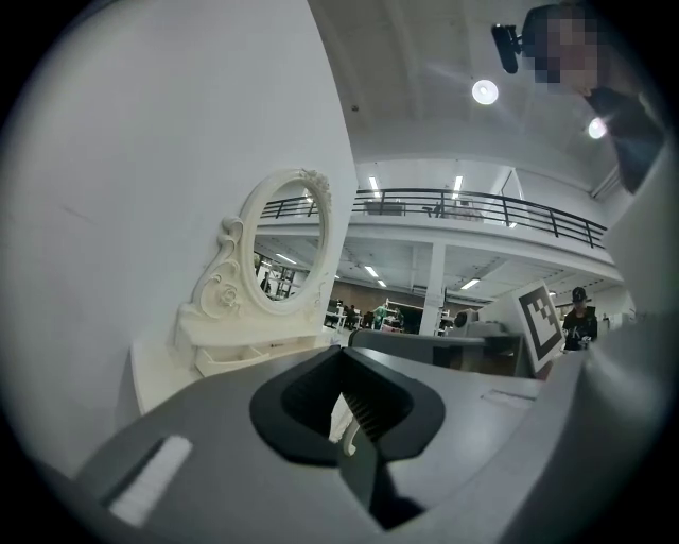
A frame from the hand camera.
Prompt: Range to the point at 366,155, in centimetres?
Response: 413.3

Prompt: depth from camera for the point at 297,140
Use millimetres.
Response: 626

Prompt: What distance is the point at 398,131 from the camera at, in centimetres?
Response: 317.4

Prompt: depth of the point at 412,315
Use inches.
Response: 183.9

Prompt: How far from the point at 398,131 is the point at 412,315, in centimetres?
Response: 521.9

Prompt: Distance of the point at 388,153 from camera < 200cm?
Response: No

